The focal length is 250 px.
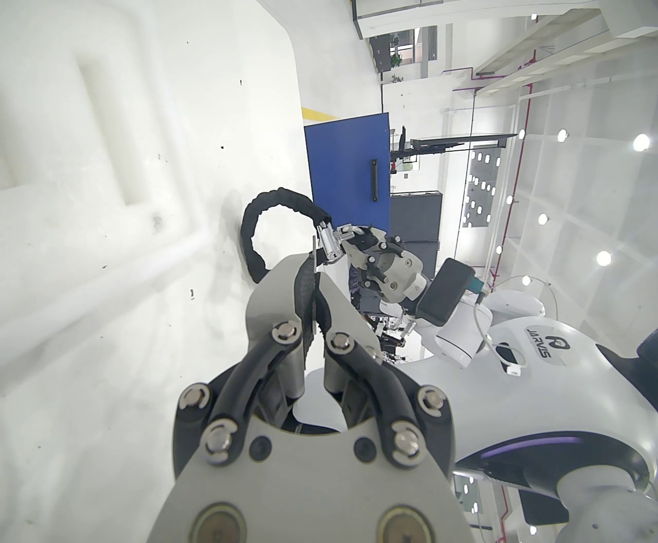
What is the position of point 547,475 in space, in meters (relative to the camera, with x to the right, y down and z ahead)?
(0.347, 0.299, 0.326)

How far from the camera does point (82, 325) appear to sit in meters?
0.17

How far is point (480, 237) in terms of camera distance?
6484mm

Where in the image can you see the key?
[314, 252]

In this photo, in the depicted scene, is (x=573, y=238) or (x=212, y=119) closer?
(x=212, y=119)

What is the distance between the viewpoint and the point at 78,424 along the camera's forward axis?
0.17 m

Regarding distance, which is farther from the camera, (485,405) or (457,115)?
(457,115)

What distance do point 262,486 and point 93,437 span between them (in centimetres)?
21.6

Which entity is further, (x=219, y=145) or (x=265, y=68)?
(x=265, y=68)

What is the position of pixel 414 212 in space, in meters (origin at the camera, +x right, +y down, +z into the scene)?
(1.495, -0.953, 3.679)

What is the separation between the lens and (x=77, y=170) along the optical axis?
0.456ft

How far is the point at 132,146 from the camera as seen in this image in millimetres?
173

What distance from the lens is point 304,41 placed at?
2377 mm

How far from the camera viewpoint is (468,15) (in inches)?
147.48

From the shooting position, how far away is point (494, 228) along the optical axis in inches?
247.88

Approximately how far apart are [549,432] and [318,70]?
3631 mm

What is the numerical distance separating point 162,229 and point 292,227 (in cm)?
38.6

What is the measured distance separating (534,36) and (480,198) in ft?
10.73
